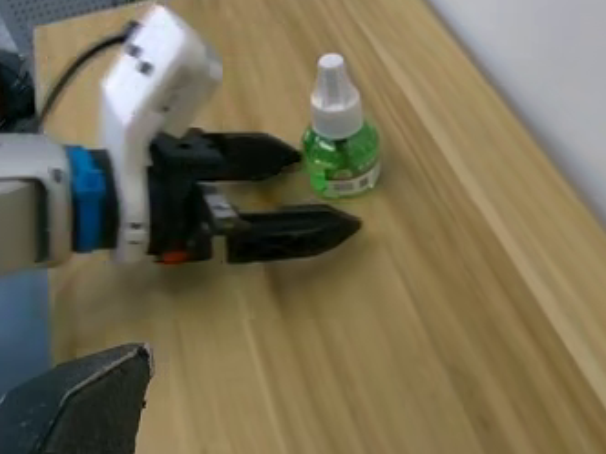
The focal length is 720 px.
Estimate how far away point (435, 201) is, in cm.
38.9
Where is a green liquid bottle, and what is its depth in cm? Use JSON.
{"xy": [342, 143], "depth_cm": 38.9}
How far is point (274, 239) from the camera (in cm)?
35.1
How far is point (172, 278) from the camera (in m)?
0.373
